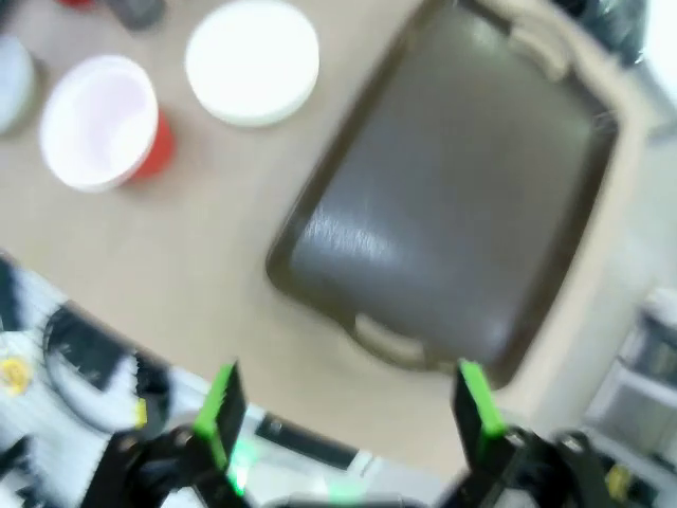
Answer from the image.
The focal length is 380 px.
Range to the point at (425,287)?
The camera is 14.7in from the point at (425,287).
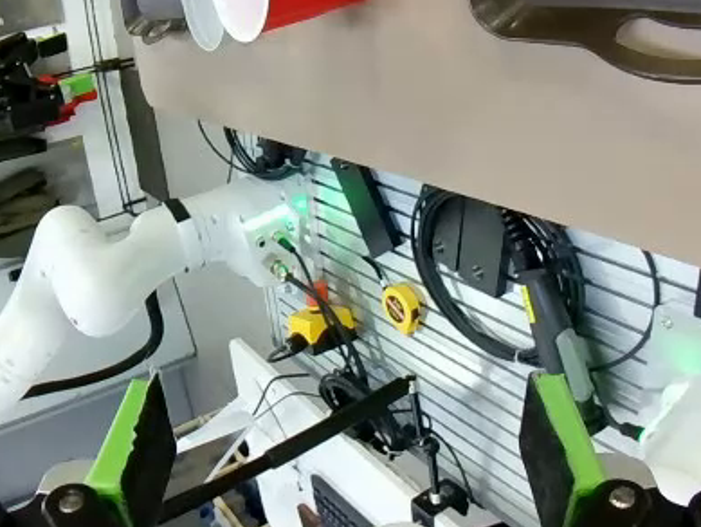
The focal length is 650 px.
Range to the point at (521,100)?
The camera is 16.3in from the point at (521,100).
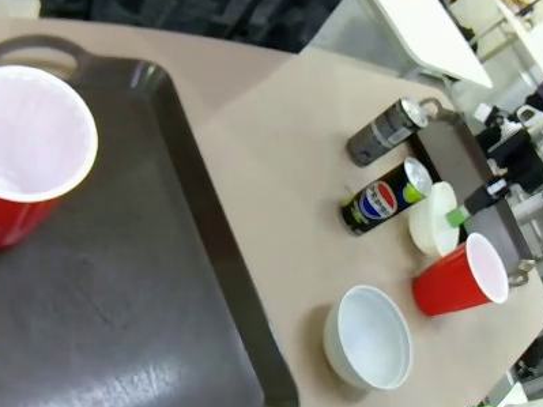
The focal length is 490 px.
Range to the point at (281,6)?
The camera is 26.4in from the point at (281,6).
